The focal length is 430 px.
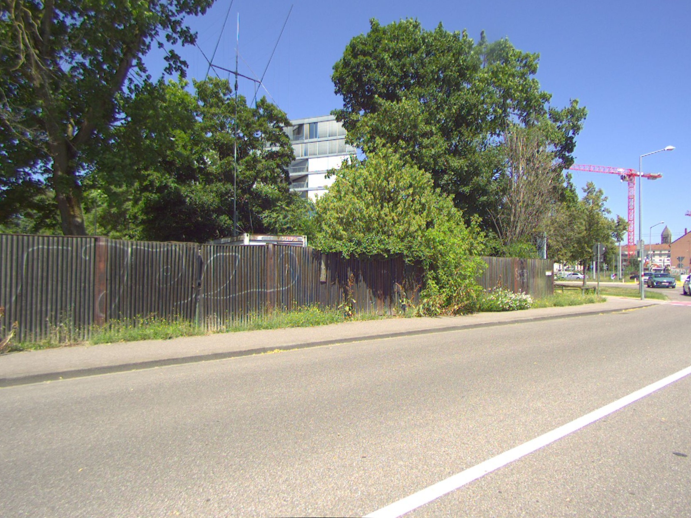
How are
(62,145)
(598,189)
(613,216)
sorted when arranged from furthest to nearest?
(598,189) > (613,216) > (62,145)

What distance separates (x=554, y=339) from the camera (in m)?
9.46

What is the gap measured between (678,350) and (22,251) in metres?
12.5

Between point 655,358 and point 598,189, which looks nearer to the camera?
point 655,358

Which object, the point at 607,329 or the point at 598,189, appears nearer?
the point at 607,329

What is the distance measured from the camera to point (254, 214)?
33.5 meters

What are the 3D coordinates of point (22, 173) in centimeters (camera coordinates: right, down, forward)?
(-1327, -336, 1678)

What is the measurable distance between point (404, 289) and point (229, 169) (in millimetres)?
18386

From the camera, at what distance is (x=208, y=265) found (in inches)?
388

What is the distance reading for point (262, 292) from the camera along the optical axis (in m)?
10.8

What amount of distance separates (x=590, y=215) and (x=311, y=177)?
2035 inches

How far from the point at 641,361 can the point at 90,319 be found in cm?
1008

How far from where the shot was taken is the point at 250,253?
10644mm

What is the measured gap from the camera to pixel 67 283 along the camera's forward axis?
320 inches

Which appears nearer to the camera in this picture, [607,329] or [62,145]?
[607,329]

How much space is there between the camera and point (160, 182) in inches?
1037

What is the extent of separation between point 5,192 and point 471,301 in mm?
18797

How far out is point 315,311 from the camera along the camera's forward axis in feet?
38.3

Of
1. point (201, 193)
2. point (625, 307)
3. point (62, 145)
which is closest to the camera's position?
point (62, 145)

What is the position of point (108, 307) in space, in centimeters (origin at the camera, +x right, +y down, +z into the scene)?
(-492, 98, 856)

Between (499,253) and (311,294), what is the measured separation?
42.5 feet

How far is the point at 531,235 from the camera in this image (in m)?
21.2

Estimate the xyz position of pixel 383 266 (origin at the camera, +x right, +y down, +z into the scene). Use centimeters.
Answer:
(119, 25, 1372)
